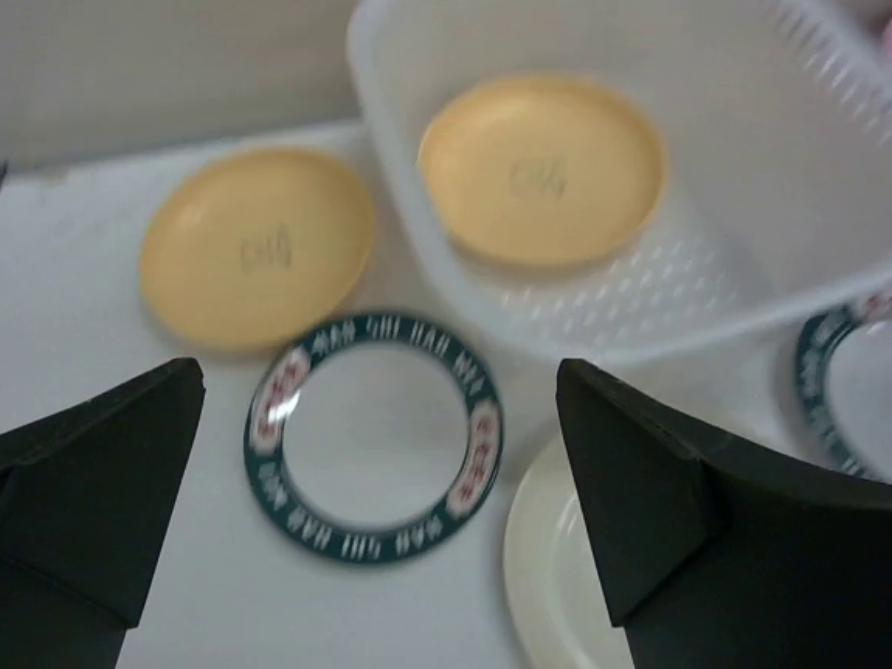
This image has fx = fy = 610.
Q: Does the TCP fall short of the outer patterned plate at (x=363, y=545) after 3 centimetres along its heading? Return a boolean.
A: True
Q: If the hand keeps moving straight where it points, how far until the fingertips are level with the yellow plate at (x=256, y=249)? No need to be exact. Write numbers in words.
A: Twenty-eight centimetres.
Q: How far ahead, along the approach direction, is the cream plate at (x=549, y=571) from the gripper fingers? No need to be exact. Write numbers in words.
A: Two centimetres.
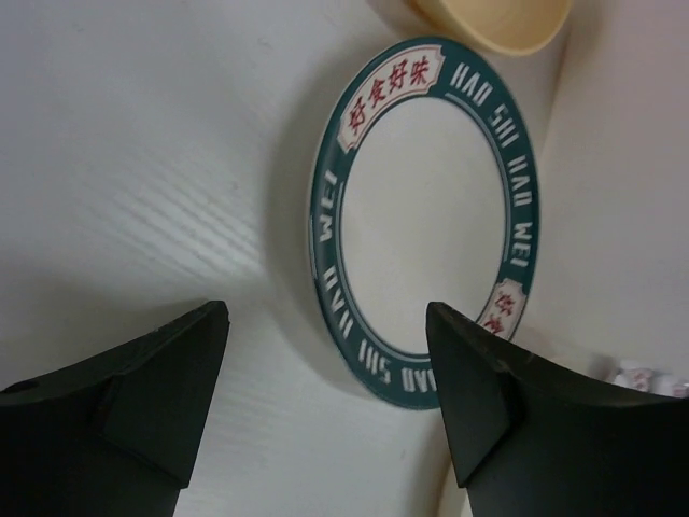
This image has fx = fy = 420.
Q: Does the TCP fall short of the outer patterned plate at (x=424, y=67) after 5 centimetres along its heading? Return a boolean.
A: True
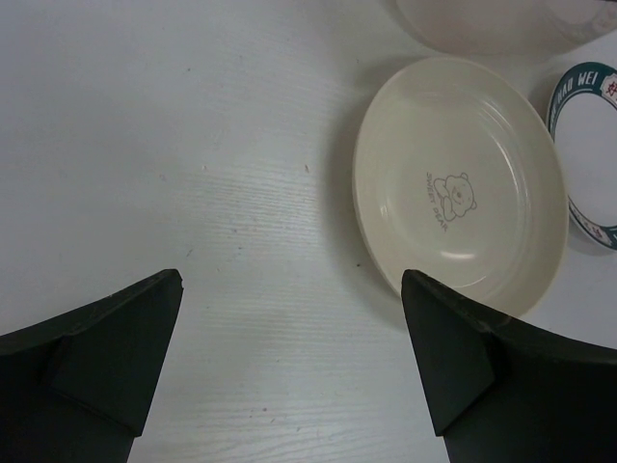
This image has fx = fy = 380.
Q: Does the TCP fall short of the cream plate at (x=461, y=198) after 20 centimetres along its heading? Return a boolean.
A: False
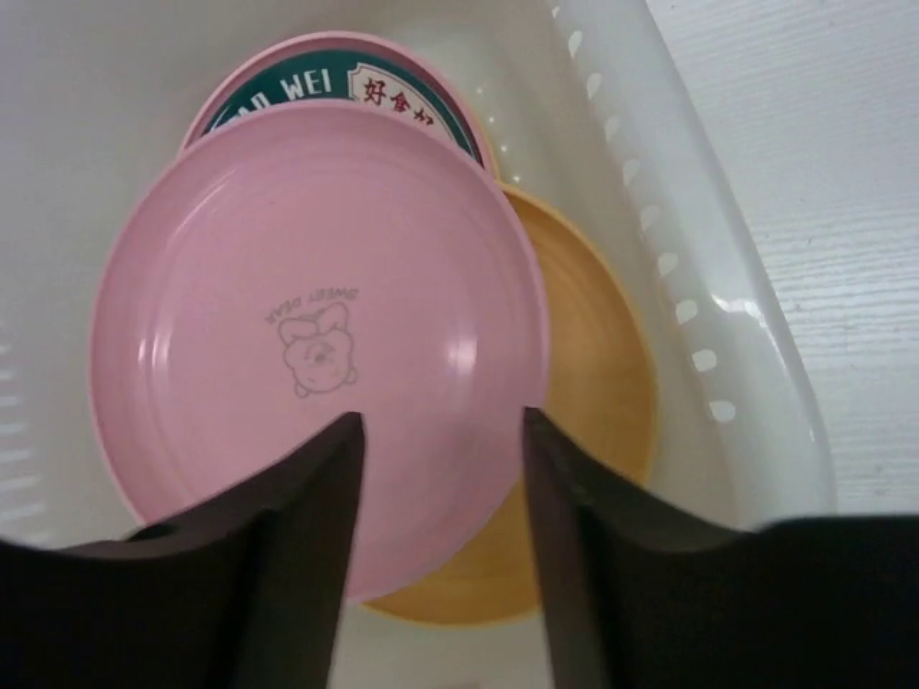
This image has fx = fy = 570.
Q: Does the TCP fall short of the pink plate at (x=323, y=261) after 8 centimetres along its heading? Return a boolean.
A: True
